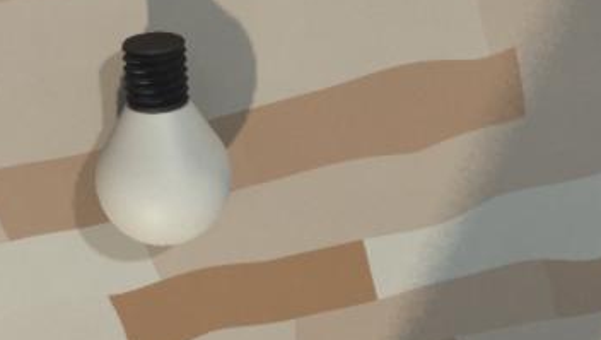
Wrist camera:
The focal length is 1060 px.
What's the camera depth reading for the bulb at (161, 151)? Measure in centimetres. Just the number. -> 22.0
Camera distance of the spot at pixel (550, 301)? Measure in centimetres. Just the number. -> 27.7
What's the depth to the spot at pixel (419, 29)? Measure in centimetres. Just the number. -> 24.3
